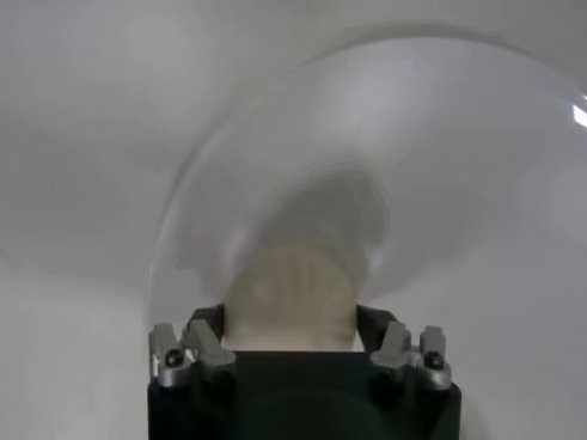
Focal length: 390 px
Prompt: How far is the spot at pixel column 554, row 391 to the spot at pixel column 80, row 380, in millimetres? Answer in a sentence.
Response: I get 298 millimetres.

Prompt: How much distance lies between the bun at column 286, row 299 and the spot at pixel column 420, row 172, point to point, in millimetres? Tell me briefly.
Response: Around 112 millimetres.

Prompt: Estimate the camera's range to the spot at pixel column 432, row 84. Measure in millimetres. Answer in a sentence.
Response: I'd say 235 millimetres.

Prompt: Quick check: how far is the spot at pixel column 211, row 41 from the spot at pixel column 582, row 252, in millimetres? Tell me briefly.
Response: Straight line: 267 millimetres.

Prompt: Depth of the bun at column 286, row 299 from the viewer, in millimetres? Tell me briefly.
Response: Roughly 230 millimetres from the viewpoint.

Prompt: What's the distance from my viewpoint to the spot at pixel column 80, row 380, in millimetres? Answer in a sentence.
Response: It's roughly 239 millimetres from the lens.

Prompt: What is the depth value of the spot at pixel column 57, row 405, in millimetres? Tell me briefly.
Response: Somewhere near 238 millimetres.

